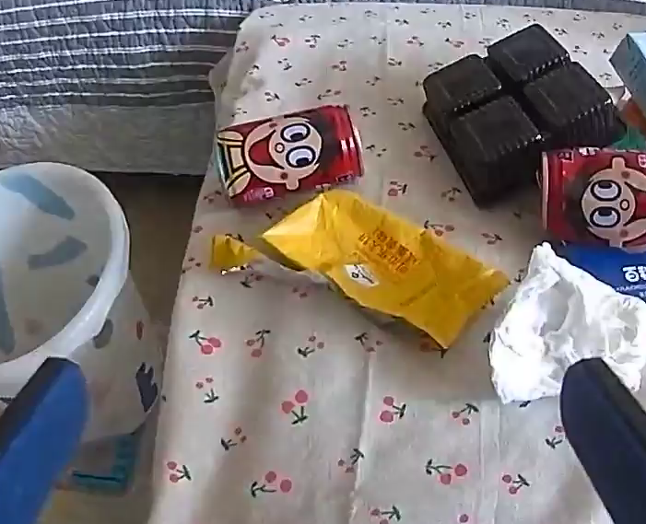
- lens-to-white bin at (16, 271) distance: 46 centimeters
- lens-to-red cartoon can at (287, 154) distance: 33 centimeters
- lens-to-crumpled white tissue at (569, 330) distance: 26 centimeters
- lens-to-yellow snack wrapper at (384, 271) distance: 31 centimeters
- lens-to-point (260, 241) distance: 34 centimeters
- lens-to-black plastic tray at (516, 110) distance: 33 centimeters
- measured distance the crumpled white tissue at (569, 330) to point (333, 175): 16 centimeters
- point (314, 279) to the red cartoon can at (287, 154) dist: 7 centimeters
